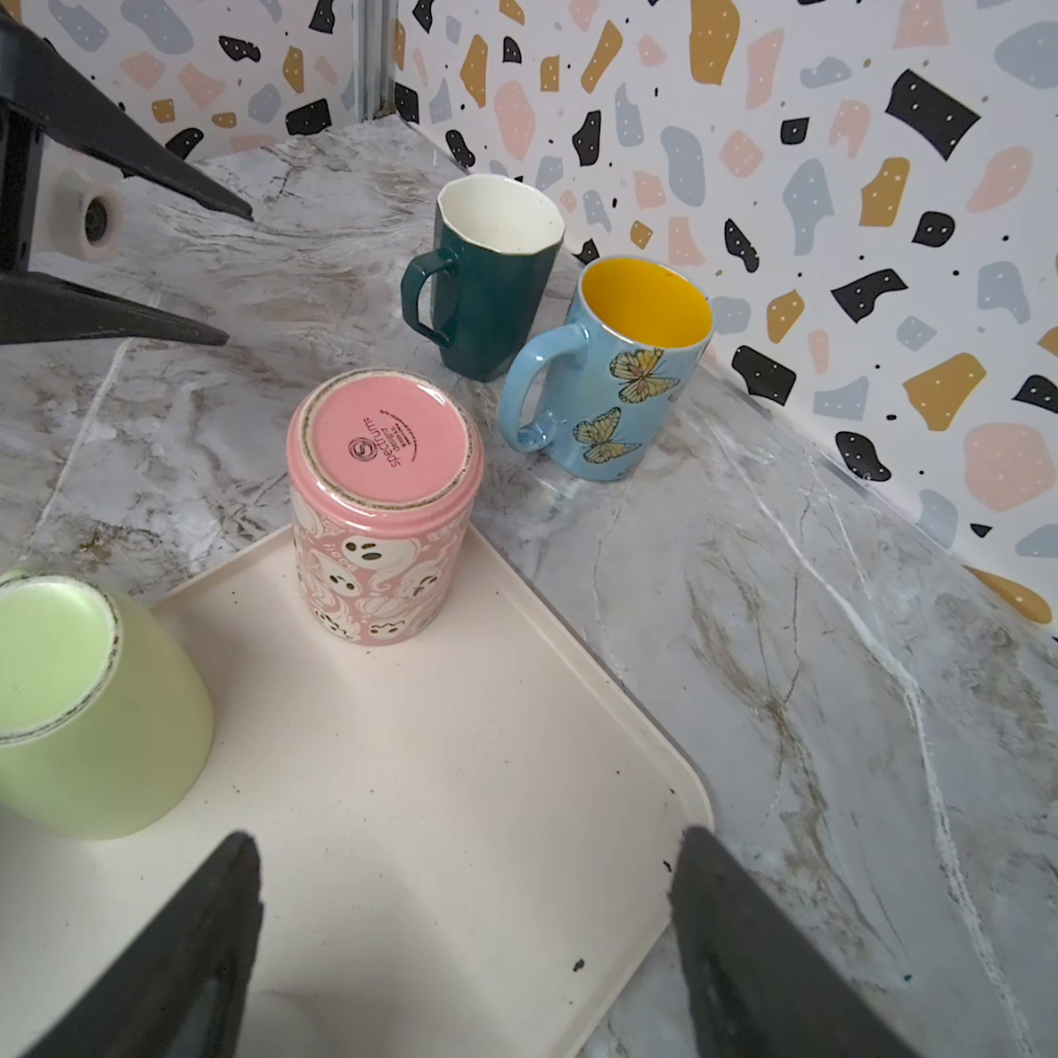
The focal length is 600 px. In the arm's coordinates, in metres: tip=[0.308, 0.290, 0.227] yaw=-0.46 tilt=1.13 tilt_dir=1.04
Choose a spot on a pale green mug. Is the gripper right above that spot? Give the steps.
Pale green mug: pixel (62, 688)
Spot straight below the gripper: (395, 956)
Gap right in the image: about -0.119 m
Gap up in the image: about 0.063 m
Image right, in the arm's axes = (cos(yaw), sin(yaw)) = (cos(-0.46), sin(-0.46)) = (0.896, -0.444)
Image up, in the arm's axes = (-sin(yaw), cos(yaw)) = (0.444, 0.896)
Move = gap right * image right + gap up * image up = -0.119 * (0.896, -0.444) + 0.063 * (0.444, 0.896) = (-0.079, 0.109) m
Goal = tip + move = (0.308, 0.290) + (-0.079, 0.109) = (0.229, 0.399) m
Distance to move = sqrt((-0.079)^2 + 0.109^2) = 0.135 m
Lined up (within 0.02 m)? 0.135 >= 0.02, so no
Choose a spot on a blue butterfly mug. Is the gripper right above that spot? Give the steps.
Blue butterfly mug: pixel (621, 358)
Spot straight below the gripper: (395, 956)
Gap right in the image: about 0.105 m
Gap up in the image: about 0.255 m
Image right, in the arm's axes = (cos(yaw), sin(yaw)) = (cos(-0.46), sin(-0.46)) = (0.896, -0.444)
Image up, in the arm's axes = (-sin(yaw), cos(yaw)) = (0.444, 0.896)
Move = gap right * image right + gap up * image up = 0.105 * (0.896, -0.444) + 0.255 * (0.444, 0.896) = (0.207, 0.182) m
Goal = tip + move = (0.308, 0.290) + (0.207, 0.182) = (0.515, 0.472) m
Distance to move = sqrt(0.207^2 + 0.182^2) = 0.276 m
Lined up (within 0.02 m)? 0.276 >= 0.02, so no
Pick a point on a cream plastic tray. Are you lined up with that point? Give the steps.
Cream plastic tray: pixel (460, 796)
Spot straight below the gripper: (395, 956)
Gap right in the image: about 0.028 m
Gap up in the image: about 0.061 m
Image right, in the arm's axes = (cos(yaw), sin(yaw)) = (cos(-0.46), sin(-0.46)) = (0.896, -0.444)
Image up, in the arm's axes = (-sin(yaw), cos(yaw)) = (0.444, 0.896)
Move = gap right * image right + gap up * image up = 0.028 * (0.896, -0.444) + 0.061 * (0.444, 0.896) = (0.052, 0.042) m
Goal = tip + move = (0.308, 0.290) + (0.052, 0.042) = (0.360, 0.332) m
Distance to move = sqrt(0.052^2 + 0.042^2) = 0.067 m
Lined up (within 0.02 m)? 0.067 >= 0.02, so no
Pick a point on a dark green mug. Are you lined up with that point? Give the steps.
Dark green mug: pixel (496, 217)
Spot straight below the gripper: (395, 956)
Gap right in the image: about 0.040 m
Gap up in the image: about 0.396 m
Image right, in the arm's axes = (cos(yaw), sin(yaw)) = (cos(-0.46), sin(-0.46)) = (0.896, -0.444)
Image up, in the arm's axes = (-sin(yaw), cos(yaw)) = (0.444, 0.896)
Move = gap right * image right + gap up * image up = 0.040 * (0.896, -0.444) + 0.396 * (0.444, 0.896) = (0.212, 0.337) m
Goal = tip + move = (0.308, 0.290) + (0.212, 0.337) = (0.520, 0.627) m
Distance to move = sqrt(0.212^2 + 0.337^2) = 0.398 m
Lined up (within 0.02 m)? 0.398 >= 0.02, so no
